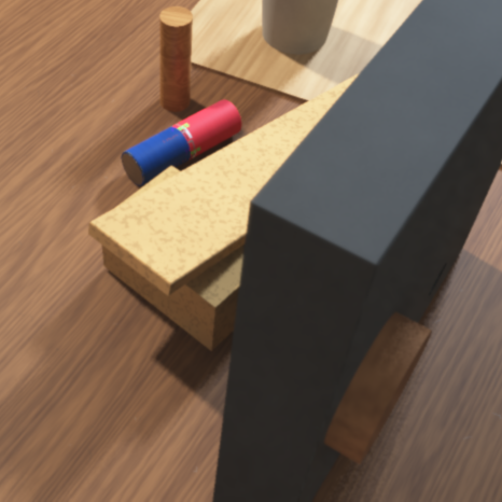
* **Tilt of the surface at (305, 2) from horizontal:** 87 degrees
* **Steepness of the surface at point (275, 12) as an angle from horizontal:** 86 degrees
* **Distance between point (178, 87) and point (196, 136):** 4.2 centimetres
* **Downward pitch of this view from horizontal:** 51 degrees
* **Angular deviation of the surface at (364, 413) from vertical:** 36 degrees
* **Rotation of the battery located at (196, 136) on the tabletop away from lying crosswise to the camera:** 42 degrees
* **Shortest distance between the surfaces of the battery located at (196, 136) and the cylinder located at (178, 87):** 1.9 centimetres
